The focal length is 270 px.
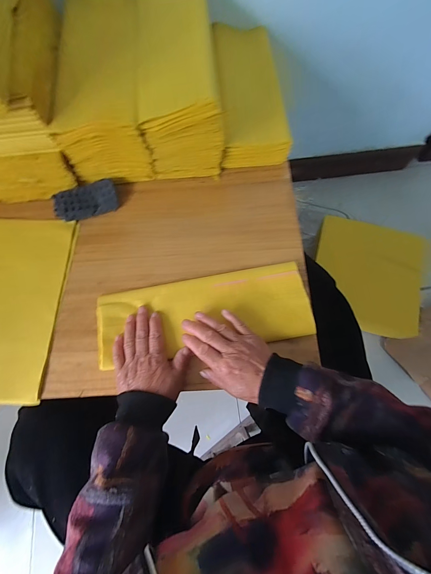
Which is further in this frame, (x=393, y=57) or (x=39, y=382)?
(x=393, y=57)

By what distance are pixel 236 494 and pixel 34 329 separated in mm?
363

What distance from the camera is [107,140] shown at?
409 mm

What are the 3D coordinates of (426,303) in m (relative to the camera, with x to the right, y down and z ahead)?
(0.647, 0.052, 0.822)

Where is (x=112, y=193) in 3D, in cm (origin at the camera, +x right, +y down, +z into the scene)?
(-18.4, -16.7, 47.9)

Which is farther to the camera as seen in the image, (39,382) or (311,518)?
(39,382)

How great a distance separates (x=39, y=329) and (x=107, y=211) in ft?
0.74

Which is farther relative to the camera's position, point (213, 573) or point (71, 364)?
point (71, 364)

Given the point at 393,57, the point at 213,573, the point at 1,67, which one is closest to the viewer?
the point at 213,573

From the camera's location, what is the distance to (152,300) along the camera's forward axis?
424mm

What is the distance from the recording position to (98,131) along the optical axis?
39.6 cm

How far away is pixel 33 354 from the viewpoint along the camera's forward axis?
0.40m

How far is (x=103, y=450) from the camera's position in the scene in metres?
0.30

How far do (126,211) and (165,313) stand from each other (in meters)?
0.20

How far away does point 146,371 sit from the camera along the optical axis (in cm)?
36.4

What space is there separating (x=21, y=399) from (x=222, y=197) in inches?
17.54

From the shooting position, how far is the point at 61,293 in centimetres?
43.8

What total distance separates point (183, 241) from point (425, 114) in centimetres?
93.8

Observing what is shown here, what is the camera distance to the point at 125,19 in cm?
45.2

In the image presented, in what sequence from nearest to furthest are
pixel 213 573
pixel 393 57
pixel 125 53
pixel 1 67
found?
pixel 213 573 → pixel 1 67 → pixel 125 53 → pixel 393 57

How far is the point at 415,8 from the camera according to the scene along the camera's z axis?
32.39 inches

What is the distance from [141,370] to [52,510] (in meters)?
0.21

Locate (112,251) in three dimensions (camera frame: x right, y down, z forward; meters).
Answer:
(-0.176, -0.060, 0.459)
